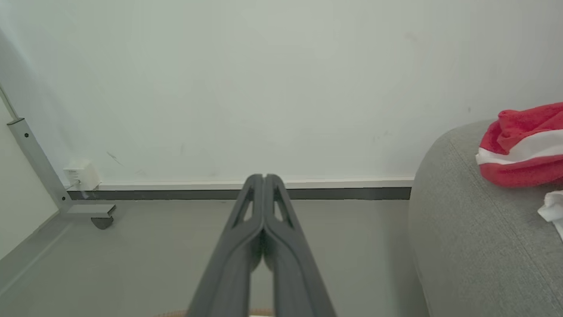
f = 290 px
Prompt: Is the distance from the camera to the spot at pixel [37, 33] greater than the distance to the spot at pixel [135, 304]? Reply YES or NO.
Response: YES

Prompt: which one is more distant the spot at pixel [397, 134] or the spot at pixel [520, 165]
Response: the spot at pixel [397, 134]

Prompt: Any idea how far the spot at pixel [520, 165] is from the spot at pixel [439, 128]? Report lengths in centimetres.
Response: approx. 46.8 cm

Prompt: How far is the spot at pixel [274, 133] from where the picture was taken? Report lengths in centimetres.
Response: approx. 80.4 cm

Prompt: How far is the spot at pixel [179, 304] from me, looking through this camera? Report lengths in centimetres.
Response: approx. 63.1 cm

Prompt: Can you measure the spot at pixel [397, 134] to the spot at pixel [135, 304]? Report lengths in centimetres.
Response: approx. 75.0 cm

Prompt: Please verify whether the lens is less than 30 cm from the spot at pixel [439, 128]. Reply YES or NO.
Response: NO

